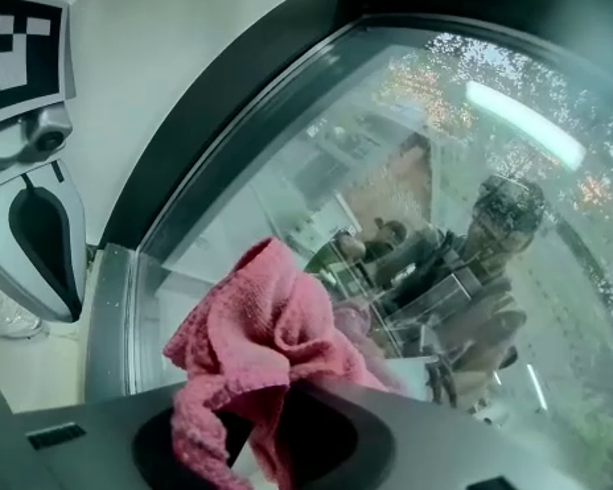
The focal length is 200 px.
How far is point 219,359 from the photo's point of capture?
2.55 inches

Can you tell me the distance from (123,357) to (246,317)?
0.387m

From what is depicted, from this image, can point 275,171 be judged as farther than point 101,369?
Yes

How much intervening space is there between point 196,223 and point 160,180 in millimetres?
139

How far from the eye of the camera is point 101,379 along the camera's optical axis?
0.176m

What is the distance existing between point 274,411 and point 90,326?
41.1 cm

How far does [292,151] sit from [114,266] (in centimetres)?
49.3

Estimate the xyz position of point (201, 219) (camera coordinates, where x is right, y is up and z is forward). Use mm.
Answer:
(-252, 67, 443)

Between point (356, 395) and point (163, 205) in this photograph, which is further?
point (163, 205)

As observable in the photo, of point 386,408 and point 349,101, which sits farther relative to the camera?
point 349,101

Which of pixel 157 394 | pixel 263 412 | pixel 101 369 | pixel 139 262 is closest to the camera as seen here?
pixel 157 394

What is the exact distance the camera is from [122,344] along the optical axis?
249 millimetres

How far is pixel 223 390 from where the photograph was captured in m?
0.057

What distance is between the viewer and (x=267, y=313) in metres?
0.082

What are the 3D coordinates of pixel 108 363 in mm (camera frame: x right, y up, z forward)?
(-344, -203, 204)

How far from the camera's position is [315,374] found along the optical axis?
8.2cm

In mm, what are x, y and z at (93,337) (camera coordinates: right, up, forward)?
(-379, -156, 207)

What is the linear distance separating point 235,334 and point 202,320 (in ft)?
0.057

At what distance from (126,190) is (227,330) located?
0.432m

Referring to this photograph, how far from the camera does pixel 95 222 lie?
1.041 ft

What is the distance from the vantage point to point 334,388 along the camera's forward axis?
72 millimetres

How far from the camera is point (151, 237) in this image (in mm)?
398

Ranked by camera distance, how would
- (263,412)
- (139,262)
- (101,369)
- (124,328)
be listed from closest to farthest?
(263,412), (101,369), (124,328), (139,262)
